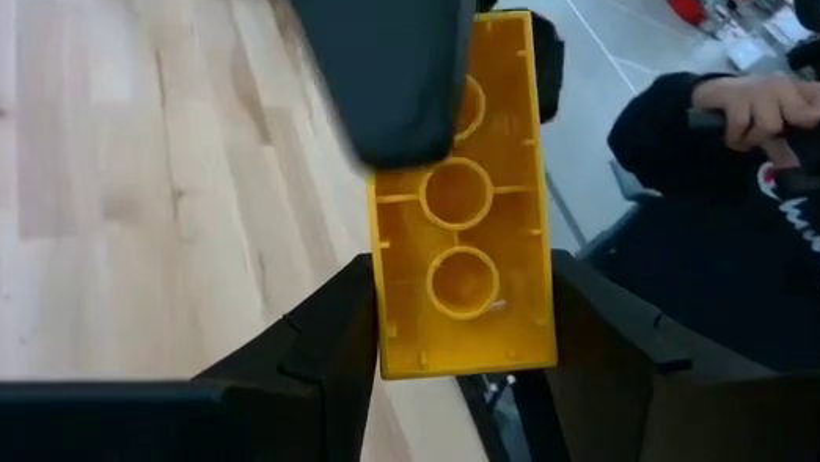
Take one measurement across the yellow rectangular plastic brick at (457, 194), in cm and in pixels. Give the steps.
True span: about 3.1 cm
Edge pixels: (369, 201), (543, 188)
Span in pixels = sqrt((543 - 369)^2 + (201 - 188)^2) = 174 px
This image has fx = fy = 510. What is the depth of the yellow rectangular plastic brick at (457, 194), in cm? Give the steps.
Depth = focal length * true span / span in pixels = 510 * 3.1 / 174 = 9.1 cm
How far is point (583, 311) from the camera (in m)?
0.08
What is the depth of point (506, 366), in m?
0.09
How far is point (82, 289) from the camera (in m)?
0.29
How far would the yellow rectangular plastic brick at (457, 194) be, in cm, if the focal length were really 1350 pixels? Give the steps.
Depth = focal length * true span / span in pixels = 1350 * 3.1 / 174 = 24.1 cm
